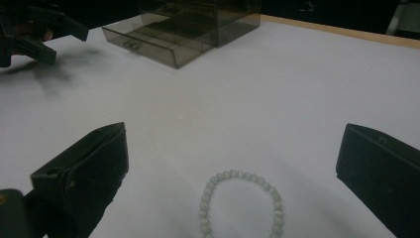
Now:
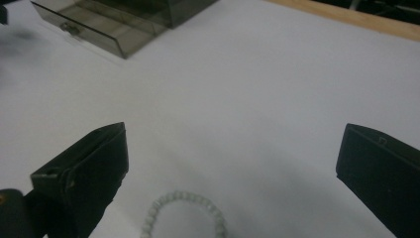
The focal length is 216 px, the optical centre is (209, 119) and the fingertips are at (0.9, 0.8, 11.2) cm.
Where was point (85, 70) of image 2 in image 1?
[143, 77]
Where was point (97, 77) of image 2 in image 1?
[153, 82]
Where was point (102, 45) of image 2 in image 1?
[157, 58]
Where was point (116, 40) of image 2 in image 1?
[172, 51]
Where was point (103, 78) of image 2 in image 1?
[158, 83]
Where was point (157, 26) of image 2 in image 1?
[204, 44]
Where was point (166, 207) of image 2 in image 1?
[222, 185]
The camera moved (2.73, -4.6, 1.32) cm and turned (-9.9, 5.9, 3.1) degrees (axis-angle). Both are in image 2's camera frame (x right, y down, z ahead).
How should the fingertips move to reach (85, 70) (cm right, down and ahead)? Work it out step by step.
Match in image 1: (143, 77)
Lens distortion: small
Without the rotation = (143, 77) rotated by (9.9, -5.9, -3.1) degrees = (110, 39)
Parallax in y = 39 - 70 = -31 px
Pixels from centre = 39 - 119 = -80 px
Depth = (focal length * move down - pixels from centre * move ahead) / parallax = (216 * (-4.6) - (-80) * 1.32) / (-31) = (-993.6 - (-105.6)) / (-31) = -888 / (-31) = 28.6 cm
Right of the camera = (x - centre x) * depth / focal length = (85 - 209) * 28.6 / 216 = -16.4 cm
Down from the camera = (y - centre y) * depth / focal length = (70 - 119) * 28.6 / 216 = -6.5 cm
From the fingertips = (right, down, depth) - fingertips = (-16.4, -6.5, 28.6) - (0.9, 0.8, 11.2) = (-17.3, -7.3, 17.4) cm
If I closed now, would that point be between the fingertips? no
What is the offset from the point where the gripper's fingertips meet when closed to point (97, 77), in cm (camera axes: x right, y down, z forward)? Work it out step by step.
Match in image 1: (153, 82)
Lens distortion: small
Without the rotation = (153, 82) rotated by (9.9, -5.9, -3.1) degrees = (122, 44)
Parallax in y = 44 - 77 = -33 px
Pixels from centre = 44 - 119 = -75 px
Depth = (focal length * move down - pixels from centre * move ahead) / parallax = (216 * (-4.6) - (-75) * 1.32) / (-33) = (-993.6 - (-99)) / (-33) = -894.6 / (-33) = 27.1 cm
Right of the camera = (x - centre x) * depth / focal length = (97 - 209) * 27.1 / 216 = -14.1 cm
Down from the camera = (y - centre y) * depth / focal length = (77 - 119) * 27.1 / 216 = -5.3 cm
From the fingertips = (right, down, depth) - fingertips = (-14.1, -5.3, 27.1) - (0.9, 0.8, 11.2) = (-15.0, -6.1, 15.9) cm
If I closed now, would that point be between the fingertips? no
